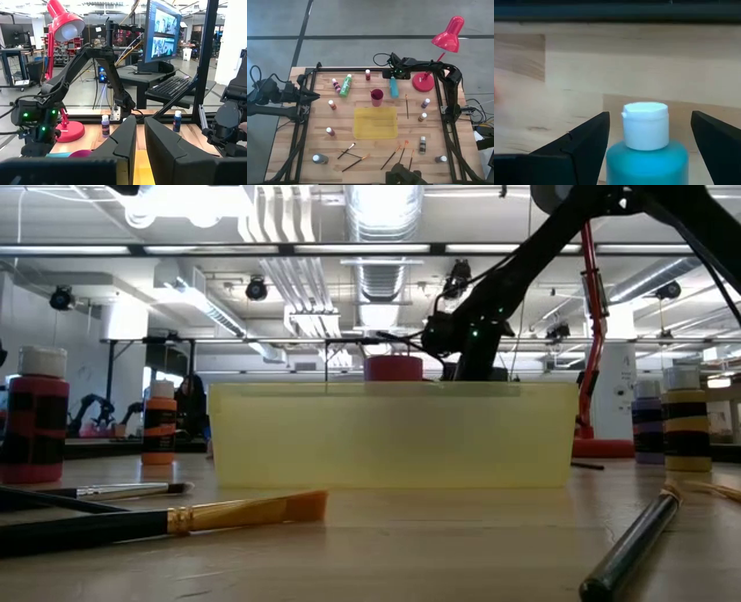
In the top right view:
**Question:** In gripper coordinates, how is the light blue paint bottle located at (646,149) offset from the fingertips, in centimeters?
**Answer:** 0.6 cm left, then 0.8 cm down, then 1.9 cm back

